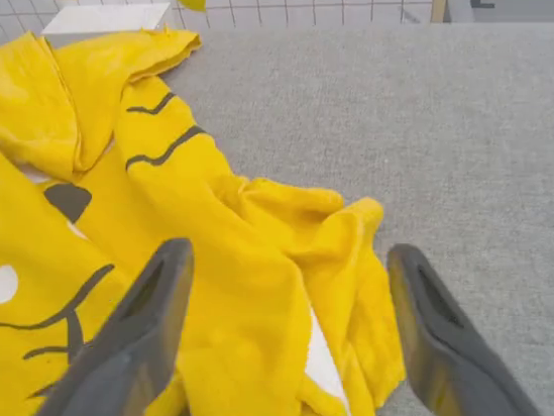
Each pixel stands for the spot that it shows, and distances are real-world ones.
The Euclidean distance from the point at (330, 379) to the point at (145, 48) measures 25 centimeters.
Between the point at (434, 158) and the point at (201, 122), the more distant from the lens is the point at (201, 122).
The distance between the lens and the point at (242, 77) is 32 centimeters.
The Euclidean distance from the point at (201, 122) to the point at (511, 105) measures 17 centimeters.
